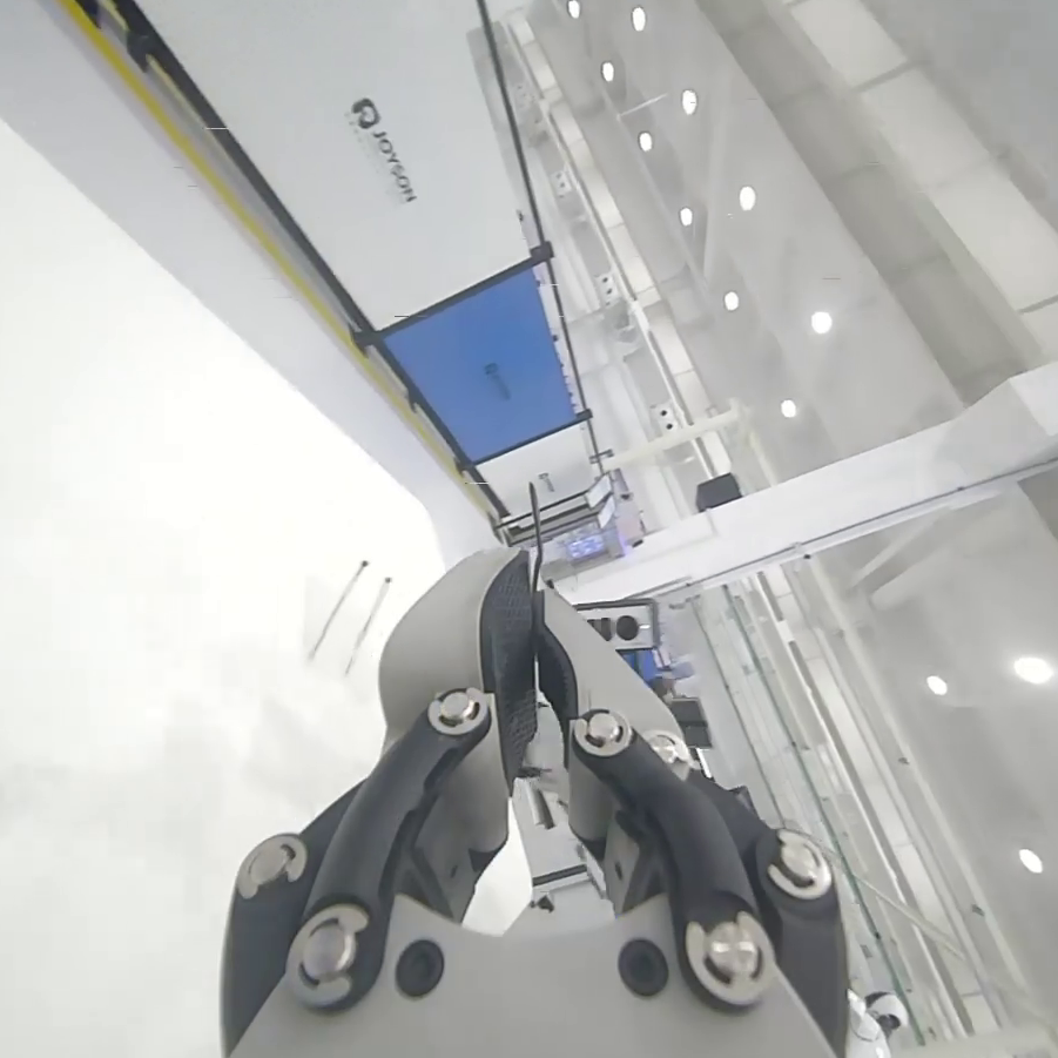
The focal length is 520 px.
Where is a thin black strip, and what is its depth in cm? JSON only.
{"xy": [543, 253], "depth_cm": 219.6}
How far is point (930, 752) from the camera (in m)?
4.662
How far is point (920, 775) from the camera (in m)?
4.639
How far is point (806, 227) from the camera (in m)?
4.340
